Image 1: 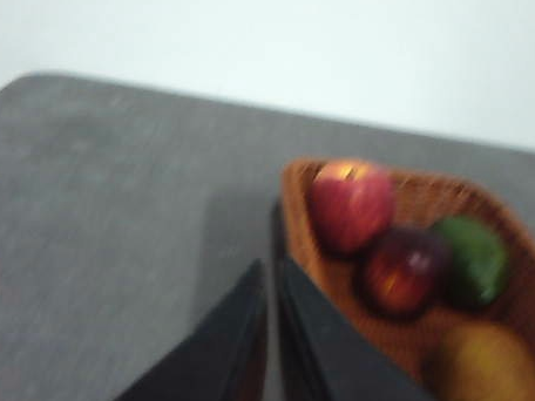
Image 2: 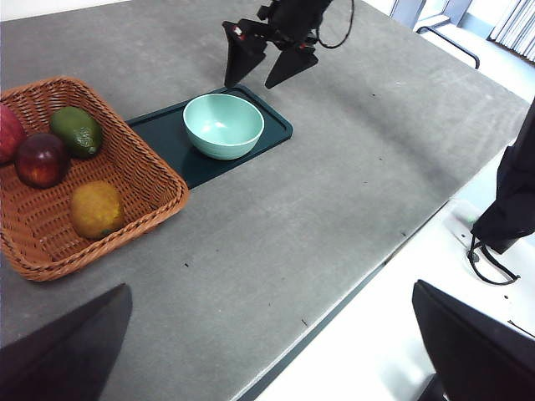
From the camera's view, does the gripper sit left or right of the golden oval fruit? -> right
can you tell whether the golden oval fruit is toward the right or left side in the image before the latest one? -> right
